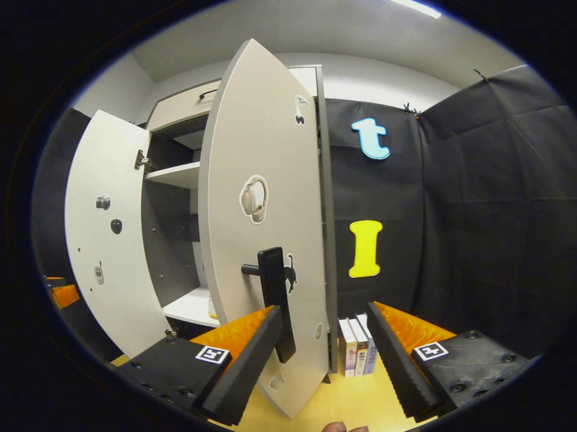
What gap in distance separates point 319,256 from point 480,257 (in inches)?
28.06

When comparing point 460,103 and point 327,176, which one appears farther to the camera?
point 460,103

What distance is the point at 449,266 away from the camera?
2.110 ft

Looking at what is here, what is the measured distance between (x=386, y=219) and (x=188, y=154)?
37.29 inches

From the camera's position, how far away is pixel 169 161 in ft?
1.75

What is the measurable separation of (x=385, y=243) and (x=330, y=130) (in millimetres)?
714

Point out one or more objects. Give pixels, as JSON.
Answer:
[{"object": "wooden floor", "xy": [347, 393]}]

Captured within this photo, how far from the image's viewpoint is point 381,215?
86.3cm

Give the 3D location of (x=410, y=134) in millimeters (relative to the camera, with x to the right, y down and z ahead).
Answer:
(679, -554, 861)

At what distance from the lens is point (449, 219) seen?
664 mm

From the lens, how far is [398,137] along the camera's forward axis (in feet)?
2.84

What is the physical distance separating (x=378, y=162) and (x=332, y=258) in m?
0.74

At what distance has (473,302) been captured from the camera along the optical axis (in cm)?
44.3

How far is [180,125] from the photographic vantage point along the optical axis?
418 mm

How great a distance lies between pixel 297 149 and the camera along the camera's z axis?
0.907ft

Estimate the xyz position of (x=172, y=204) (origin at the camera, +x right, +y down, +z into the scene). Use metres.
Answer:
(-0.405, -0.045, 0.581)

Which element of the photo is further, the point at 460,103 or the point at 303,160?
the point at 460,103

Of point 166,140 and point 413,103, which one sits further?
point 413,103
